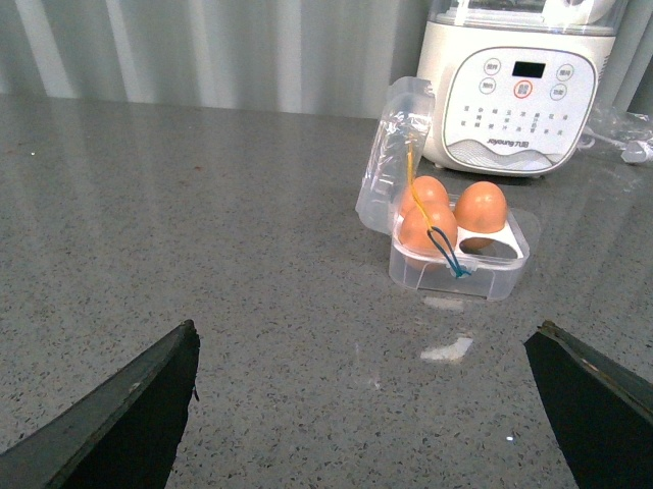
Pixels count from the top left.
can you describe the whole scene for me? a dark speckled countertop takes up most of the view, with an open clear plastic container of orange-brown eggs on it. behind the container is a white appliance with buttons and a small dark display, and there's a pale wall at the back. two dark gripper fingers poke in from the bottom corners.
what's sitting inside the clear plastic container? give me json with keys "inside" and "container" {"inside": "orange-brown eggs", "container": "clear plastic container"}
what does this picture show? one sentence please a gripper's view of a dark speckled counter with an open clear container of eggs in front of a white kitchen appliance.
Which is further off, the white appliance at (520, 92) or the spot at (390, 265)? the white appliance at (520, 92)
